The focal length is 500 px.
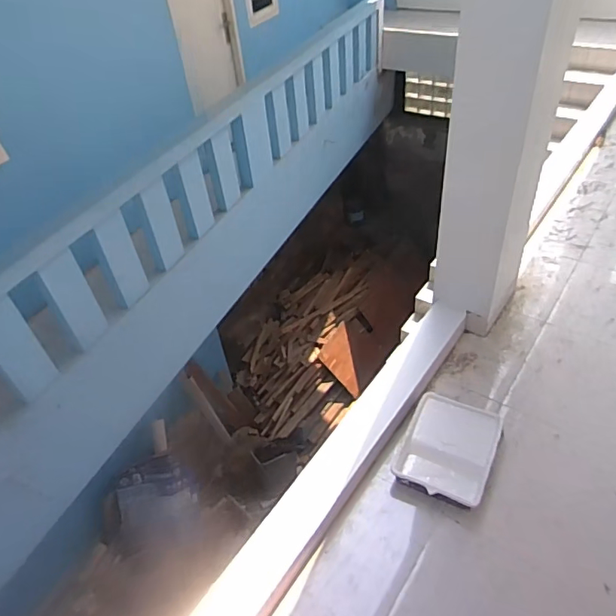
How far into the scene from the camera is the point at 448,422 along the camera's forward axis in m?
1.67

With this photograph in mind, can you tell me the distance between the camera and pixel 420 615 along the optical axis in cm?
138.1

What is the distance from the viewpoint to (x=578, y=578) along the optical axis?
1.34m

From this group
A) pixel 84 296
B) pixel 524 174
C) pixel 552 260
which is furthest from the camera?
pixel 84 296

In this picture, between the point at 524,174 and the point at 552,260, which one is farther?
the point at 552,260

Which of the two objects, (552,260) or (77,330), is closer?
(552,260)

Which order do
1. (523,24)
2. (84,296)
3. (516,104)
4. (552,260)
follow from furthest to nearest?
1. (84,296)
2. (552,260)
3. (516,104)
4. (523,24)

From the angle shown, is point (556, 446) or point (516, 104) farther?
point (556, 446)

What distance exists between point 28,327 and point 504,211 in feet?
6.82

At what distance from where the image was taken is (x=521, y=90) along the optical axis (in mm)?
1402

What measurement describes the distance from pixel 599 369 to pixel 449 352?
20.08 inches

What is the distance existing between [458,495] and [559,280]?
1231 millimetres

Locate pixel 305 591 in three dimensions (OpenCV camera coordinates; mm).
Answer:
(-7, 796, 1399)

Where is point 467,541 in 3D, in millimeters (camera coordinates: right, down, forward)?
(473, 692, 1480)

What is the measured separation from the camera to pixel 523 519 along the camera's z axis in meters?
1.46

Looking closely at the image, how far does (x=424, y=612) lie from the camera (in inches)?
54.49

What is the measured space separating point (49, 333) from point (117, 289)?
0.45 meters

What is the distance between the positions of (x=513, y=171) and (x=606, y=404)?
845 millimetres

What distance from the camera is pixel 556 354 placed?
1.87 m

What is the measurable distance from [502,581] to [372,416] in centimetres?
59.8

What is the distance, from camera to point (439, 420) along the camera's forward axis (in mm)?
1684

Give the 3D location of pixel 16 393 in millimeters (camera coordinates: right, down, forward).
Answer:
(-1386, 406, 2368)

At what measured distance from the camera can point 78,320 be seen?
2.58m
